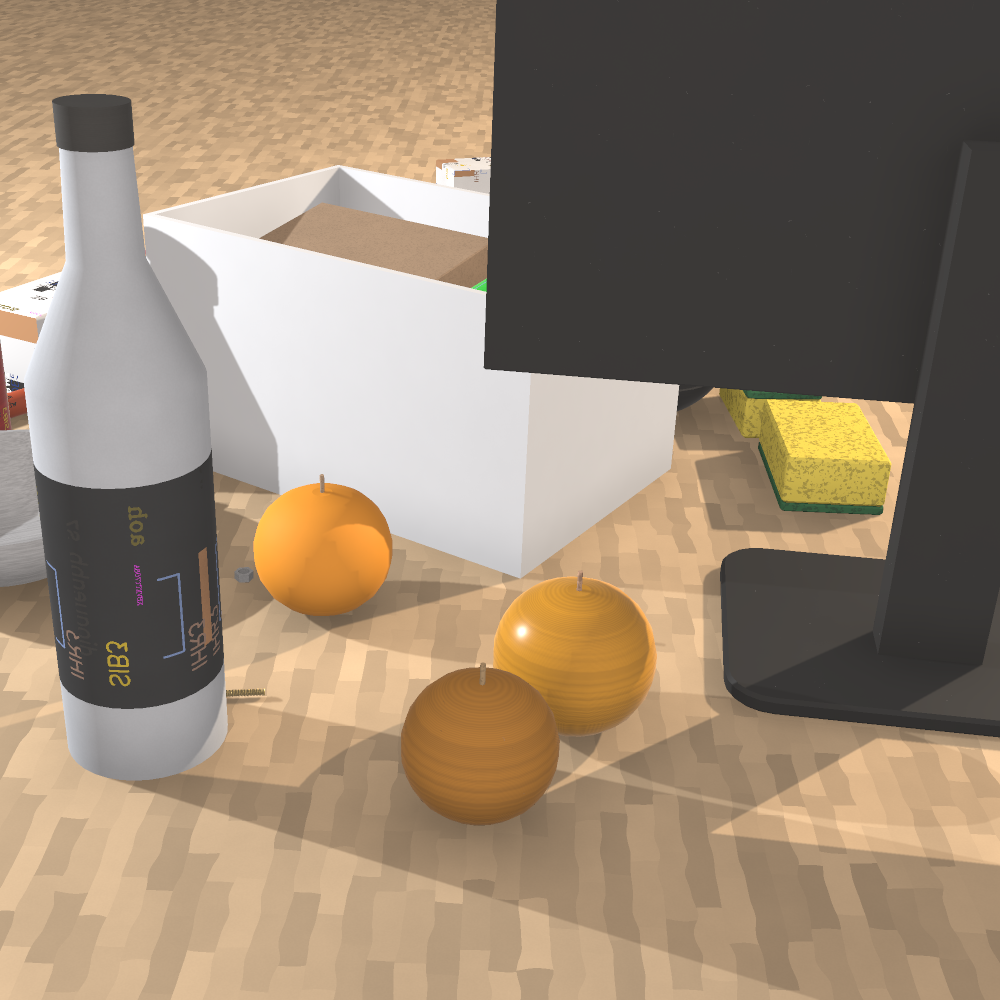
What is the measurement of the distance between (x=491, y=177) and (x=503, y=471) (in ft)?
0.61

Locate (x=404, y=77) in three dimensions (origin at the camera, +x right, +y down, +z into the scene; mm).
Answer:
(-172, -762, 2472)

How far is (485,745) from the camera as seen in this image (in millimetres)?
581

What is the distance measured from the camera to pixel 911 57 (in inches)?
24.98

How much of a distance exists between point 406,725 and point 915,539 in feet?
0.94

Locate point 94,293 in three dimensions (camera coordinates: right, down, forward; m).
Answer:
(-0.163, -0.083, 0.553)

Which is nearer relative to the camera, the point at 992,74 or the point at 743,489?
the point at 992,74

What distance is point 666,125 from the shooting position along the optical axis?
0.66m

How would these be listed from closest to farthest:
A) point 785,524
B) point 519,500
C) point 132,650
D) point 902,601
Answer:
1. point 132,650
2. point 902,601
3. point 519,500
4. point 785,524

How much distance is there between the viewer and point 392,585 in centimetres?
80.9

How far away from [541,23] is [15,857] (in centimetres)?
44.6

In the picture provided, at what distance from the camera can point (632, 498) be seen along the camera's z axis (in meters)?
0.93

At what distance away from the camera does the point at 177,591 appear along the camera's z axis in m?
0.60

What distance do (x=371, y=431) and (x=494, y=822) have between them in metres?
0.32

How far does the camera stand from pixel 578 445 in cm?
84.0

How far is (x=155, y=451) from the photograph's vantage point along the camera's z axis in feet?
1.87

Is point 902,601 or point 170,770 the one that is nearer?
point 170,770
